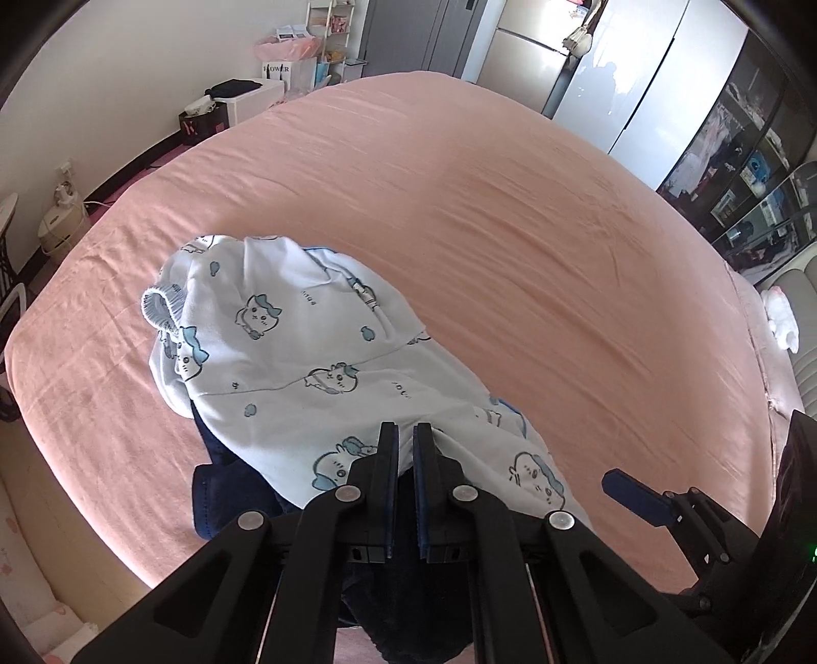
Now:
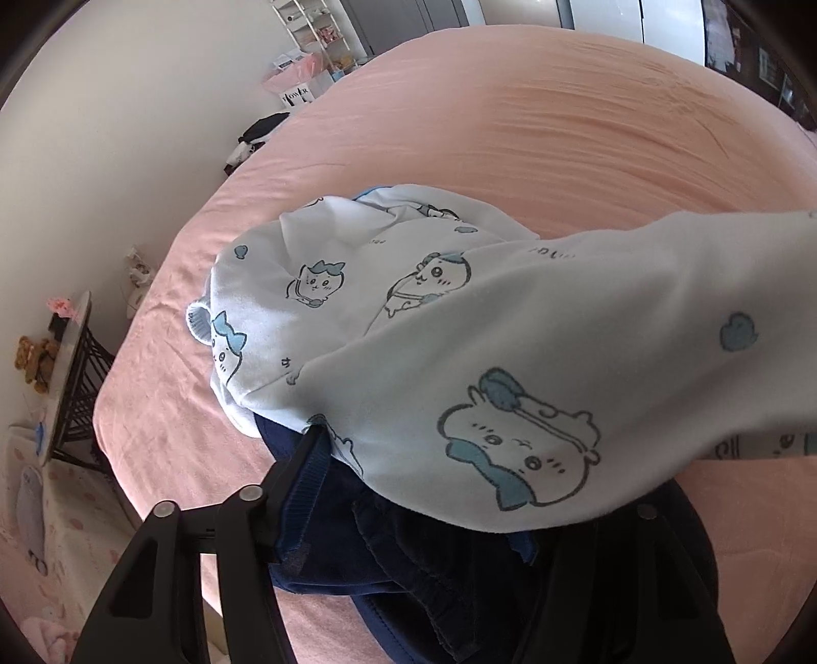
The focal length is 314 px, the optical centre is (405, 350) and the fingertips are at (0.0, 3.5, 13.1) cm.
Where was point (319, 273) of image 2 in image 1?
[261, 307]
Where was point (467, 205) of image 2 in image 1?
[383, 288]
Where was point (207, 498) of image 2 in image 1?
[130, 460]
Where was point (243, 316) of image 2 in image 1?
[210, 339]
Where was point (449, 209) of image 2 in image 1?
[370, 286]
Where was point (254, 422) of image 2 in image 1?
[189, 406]
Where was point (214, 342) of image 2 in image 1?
[180, 344]
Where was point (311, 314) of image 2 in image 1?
[253, 348]
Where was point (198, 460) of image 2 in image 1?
[125, 425]
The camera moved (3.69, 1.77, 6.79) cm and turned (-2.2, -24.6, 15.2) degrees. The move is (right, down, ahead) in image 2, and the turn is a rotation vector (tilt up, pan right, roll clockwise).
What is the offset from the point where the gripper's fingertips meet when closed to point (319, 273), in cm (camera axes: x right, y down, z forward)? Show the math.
Same point in image 1: (261, 307)
Lens distortion: too large to triangulate
Depth ~ 16.6 cm
Right of the camera ~ -4.7 cm
Down from the camera ~ -4.3 cm
Offset = (right, down, depth) - fingertips = (-4.7, -4.3, 16.6) - (0.0, 3.5, 13.1) = (-4.7, -7.8, 3.5) cm
Between the fingers? no
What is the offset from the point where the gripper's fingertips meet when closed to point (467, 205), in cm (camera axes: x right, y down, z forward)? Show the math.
Same point in image 1: (383, 288)
Lens distortion: too large to triangulate
Depth ~ 16.7 cm
Right of the camera ~ 3.6 cm
Down from the camera ~ -8.5 cm
Offset = (right, down, depth) - fingertips = (3.6, -8.5, 16.7) - (0.0, 3.5, 13.1) = (3.6, -12.0, 3.6) cm
Between the fingers? no
